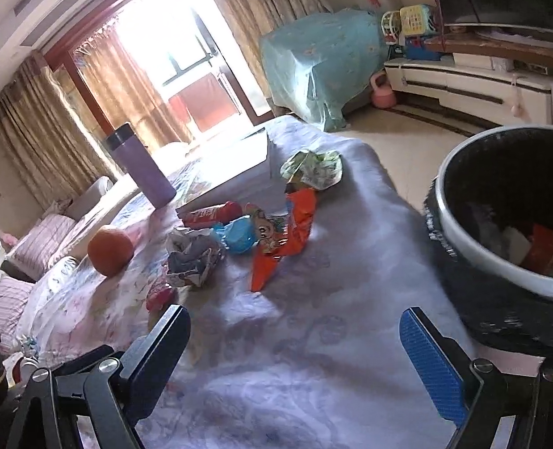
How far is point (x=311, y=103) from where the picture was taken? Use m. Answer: 1.684
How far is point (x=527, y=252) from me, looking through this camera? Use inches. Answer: 7.5
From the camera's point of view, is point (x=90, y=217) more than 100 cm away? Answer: Yes
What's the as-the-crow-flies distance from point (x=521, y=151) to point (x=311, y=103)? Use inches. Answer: 65.6
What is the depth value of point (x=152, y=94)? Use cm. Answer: 305.2
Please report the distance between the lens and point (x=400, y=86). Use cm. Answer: 140.0
